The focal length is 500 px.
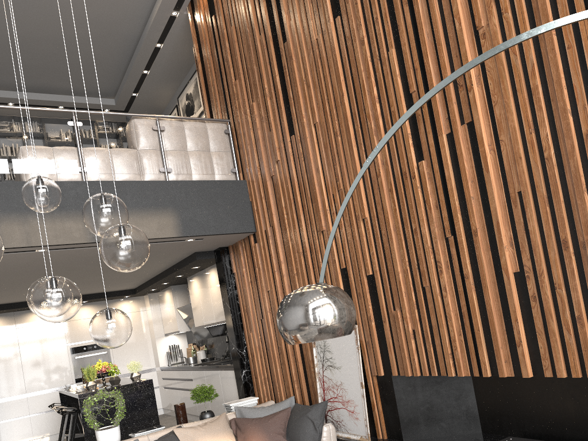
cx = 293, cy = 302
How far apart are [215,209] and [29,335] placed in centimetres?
509

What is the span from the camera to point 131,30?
7022mm

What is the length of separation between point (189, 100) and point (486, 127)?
20.2 ft

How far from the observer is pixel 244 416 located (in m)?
4.77

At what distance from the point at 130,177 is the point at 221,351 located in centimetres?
381

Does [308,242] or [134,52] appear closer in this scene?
[308,242]

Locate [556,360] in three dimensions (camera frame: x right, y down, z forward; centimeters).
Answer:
(148, 33, 284)

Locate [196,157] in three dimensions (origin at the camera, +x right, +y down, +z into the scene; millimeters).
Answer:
(-1071, -1592, 5529)

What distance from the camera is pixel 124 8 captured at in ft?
21.4

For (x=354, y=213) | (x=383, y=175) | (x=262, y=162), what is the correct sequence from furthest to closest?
(x=262, y=162)
(x=354, y=213)
(x=383, y=175)

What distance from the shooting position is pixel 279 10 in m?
4.76

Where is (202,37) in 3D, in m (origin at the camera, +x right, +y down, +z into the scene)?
(-1.12, -3.26, 6.18)

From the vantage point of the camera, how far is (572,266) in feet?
8.85

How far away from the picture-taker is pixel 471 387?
3.96 meters

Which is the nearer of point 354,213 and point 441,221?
point 441,221

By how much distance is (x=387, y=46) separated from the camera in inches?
144

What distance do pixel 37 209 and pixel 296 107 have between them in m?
3.03

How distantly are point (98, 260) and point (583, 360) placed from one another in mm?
4939

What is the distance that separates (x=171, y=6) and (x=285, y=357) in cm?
465

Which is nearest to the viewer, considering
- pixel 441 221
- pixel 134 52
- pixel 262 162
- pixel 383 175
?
pixel 441 221

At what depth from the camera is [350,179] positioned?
164 inches

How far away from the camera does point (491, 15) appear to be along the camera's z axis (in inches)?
114

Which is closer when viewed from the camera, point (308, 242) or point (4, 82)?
point (308, 242)
